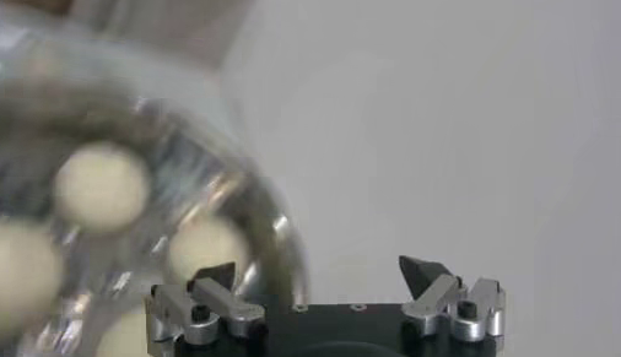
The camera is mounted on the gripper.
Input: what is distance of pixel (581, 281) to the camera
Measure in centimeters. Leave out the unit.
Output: 39.1
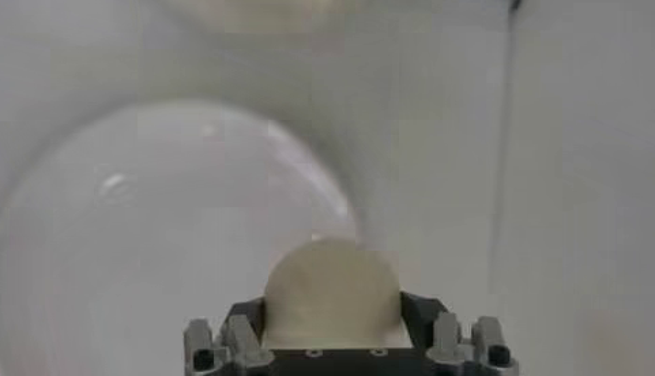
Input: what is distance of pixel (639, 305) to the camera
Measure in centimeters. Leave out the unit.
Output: 37.7
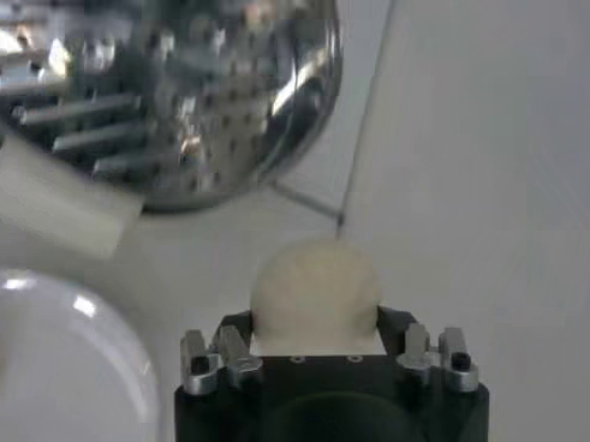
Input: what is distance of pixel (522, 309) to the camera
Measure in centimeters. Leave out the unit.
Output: 70.9
